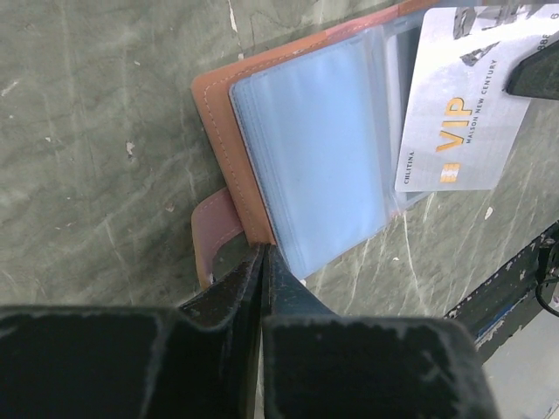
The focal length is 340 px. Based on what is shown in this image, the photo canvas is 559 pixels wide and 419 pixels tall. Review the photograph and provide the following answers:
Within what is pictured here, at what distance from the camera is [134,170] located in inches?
4.61

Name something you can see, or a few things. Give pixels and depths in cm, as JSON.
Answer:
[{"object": "credit card", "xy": [458, 105], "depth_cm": 15.4}, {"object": "card holder", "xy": [218, 105], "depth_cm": 11.8}]

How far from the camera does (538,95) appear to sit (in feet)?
0.471

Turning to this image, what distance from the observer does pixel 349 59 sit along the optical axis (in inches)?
5.38

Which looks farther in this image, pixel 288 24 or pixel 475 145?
pixel 475 145

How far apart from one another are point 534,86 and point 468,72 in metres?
0.027

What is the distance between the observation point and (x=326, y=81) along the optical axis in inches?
5.27

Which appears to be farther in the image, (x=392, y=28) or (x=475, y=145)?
(x=475, y=145)

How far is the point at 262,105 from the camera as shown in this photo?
0.122 m

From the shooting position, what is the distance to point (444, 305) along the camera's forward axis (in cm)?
27.1

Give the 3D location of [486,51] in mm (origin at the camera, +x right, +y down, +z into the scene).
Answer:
(87, -67, 141)

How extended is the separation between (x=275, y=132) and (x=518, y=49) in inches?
4.25

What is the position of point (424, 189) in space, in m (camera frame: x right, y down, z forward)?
(0.077, -0.012, 0.181)

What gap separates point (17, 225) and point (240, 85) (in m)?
0.083

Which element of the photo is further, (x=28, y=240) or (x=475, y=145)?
(x=475, y=145)

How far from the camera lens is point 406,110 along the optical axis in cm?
15.9

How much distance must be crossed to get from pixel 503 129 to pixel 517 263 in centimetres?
22.1

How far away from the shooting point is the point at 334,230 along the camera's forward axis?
0.535ft
